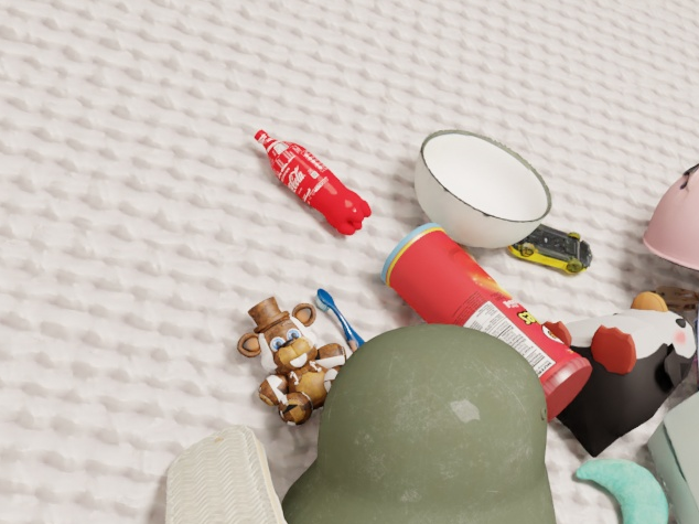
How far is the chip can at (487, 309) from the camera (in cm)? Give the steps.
Edges: (397, 245), (572, 401)
Physical size across the view ≈ 22.8 cm
Size in pixels = √((572 - 397)² + (401 - 245)²) = 234 px
Focal length ≈ 1010 px
Distance = focal length × physical size / size in pixels = 1010 × 22.8 / 234 = 98.4 cm
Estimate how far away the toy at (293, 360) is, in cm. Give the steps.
Edges: (249, 310), (324, 402)
Physical size across the view ≈ 10.6 cm
Size in pixels = √((324 - 249)² + (402 - 310)²) = 119 px
Distance = focal length × physical size / size in pixels = 1010 × 10.6 / 119 = 90.0 cm
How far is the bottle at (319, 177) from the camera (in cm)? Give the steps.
Edges: (255, 132), (362, 225)
Physical size across the view ≈ 14.4 cm
Size in pixels = √((362 - 255)² + (225 - 132)²) = 142 px
Distance = focal length × physical size / size in pixels = 1010 × 14.4 / 142 = 102.4 cm
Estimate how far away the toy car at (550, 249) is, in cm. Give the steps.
Edges: (512, 244), (588, 267)
Physical size across the view ≈ 8.9 cm
Size in pixels = √((588 - 512)² + (267 - 244)²) = 79 px
Distance = focal length × physical size / size in pixels = 1010 × 8.9 / 79 = 113.8 cm
